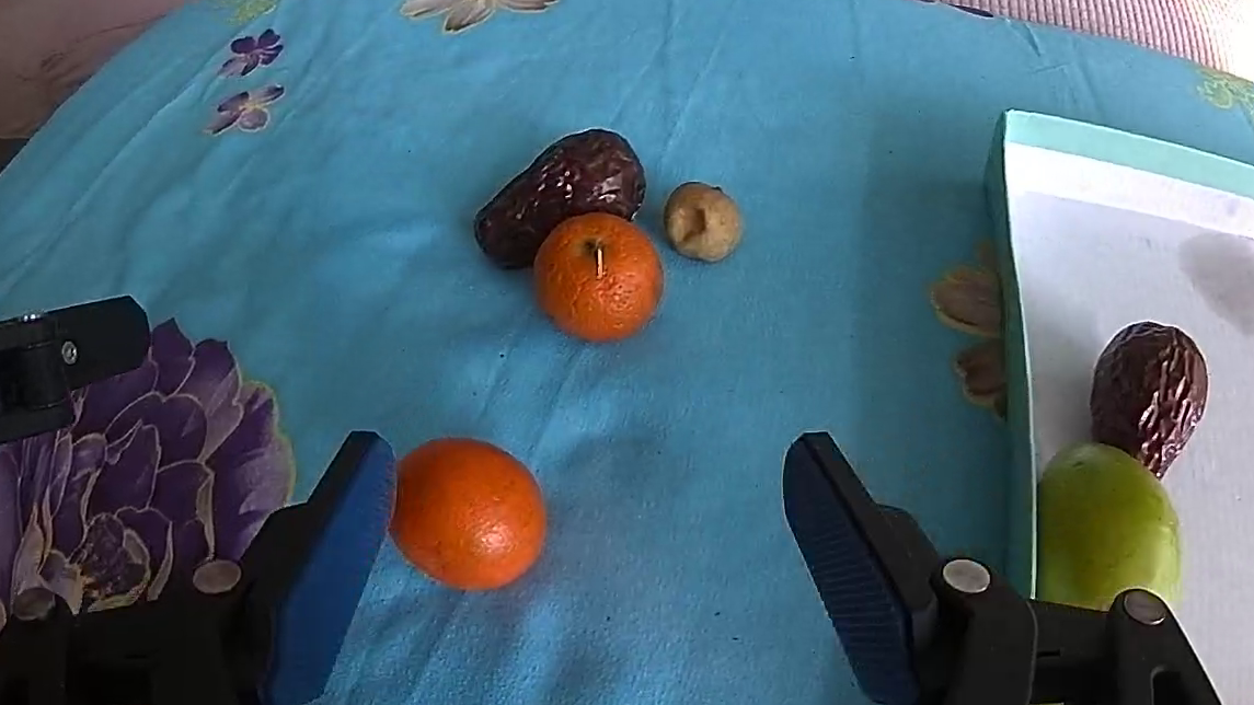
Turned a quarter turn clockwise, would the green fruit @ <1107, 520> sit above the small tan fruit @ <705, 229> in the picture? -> no
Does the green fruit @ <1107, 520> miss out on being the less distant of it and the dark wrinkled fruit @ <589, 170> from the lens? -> no
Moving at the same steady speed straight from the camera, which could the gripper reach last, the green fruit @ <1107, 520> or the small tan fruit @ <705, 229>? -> the small tan fruit
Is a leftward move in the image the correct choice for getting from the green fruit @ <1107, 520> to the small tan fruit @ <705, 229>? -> yes
